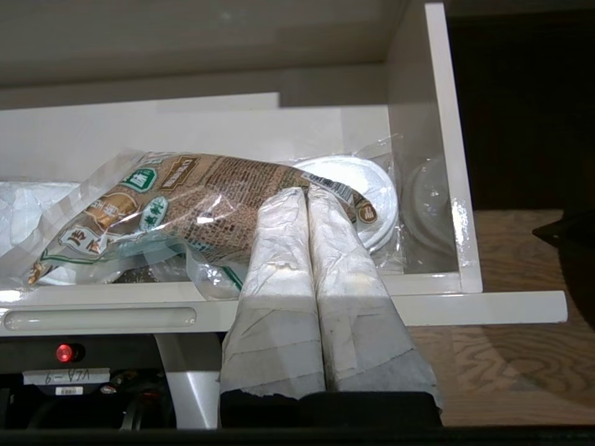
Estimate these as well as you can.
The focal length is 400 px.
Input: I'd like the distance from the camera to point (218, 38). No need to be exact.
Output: roughly 43 cm
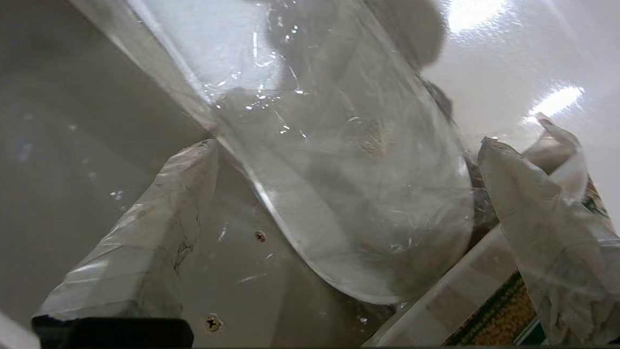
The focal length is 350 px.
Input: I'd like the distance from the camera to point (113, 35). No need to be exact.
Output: roughly 22 cm
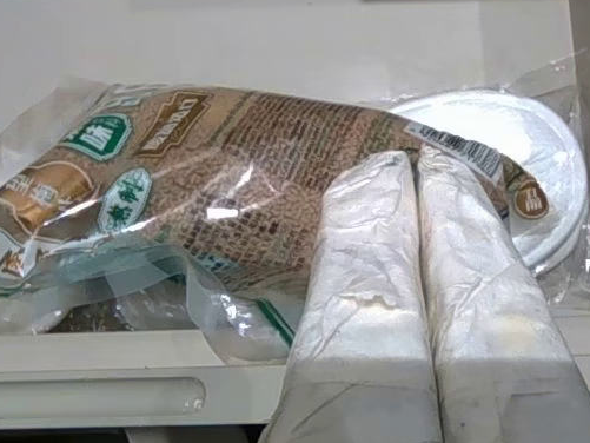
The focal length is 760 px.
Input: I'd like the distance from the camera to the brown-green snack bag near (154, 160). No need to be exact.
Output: roughly 36 cm
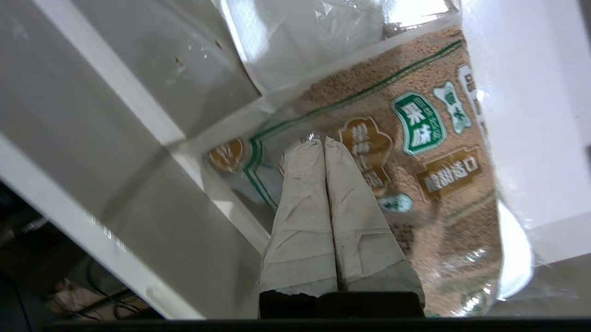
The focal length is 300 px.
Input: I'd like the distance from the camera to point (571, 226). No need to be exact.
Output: roughly 29 cm
